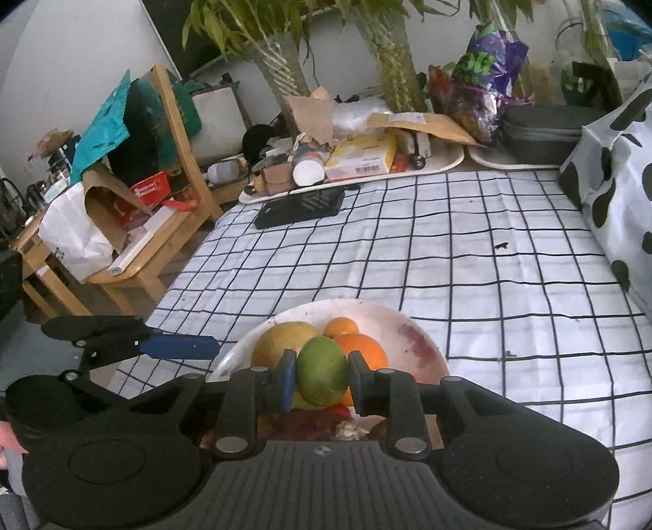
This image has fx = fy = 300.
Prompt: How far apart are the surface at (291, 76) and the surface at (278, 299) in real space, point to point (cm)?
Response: around 49.1 cm

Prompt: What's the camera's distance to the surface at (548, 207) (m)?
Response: around 0.291 m

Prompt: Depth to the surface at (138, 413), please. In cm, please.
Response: around 6.2 cm

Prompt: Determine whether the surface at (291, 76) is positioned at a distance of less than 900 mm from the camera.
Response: yes

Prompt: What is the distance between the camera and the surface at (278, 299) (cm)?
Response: around 35.2 cm

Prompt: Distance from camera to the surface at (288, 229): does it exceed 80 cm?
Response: no

